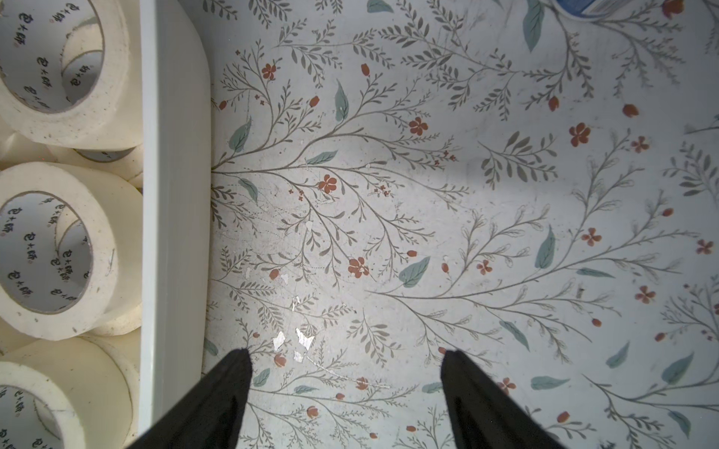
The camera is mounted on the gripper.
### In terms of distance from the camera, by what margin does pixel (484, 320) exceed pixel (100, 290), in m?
0.052 m

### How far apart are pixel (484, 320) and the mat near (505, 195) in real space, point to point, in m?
0.105 m

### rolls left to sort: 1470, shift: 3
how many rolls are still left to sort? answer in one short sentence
there are 1470 rolls left to sort.

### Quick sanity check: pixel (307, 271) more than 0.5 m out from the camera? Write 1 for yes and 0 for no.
0

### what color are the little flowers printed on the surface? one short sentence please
the little flowers are a rusty red-orange.

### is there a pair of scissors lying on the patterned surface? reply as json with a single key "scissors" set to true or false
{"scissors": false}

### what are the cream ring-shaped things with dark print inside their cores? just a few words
rolls of tape

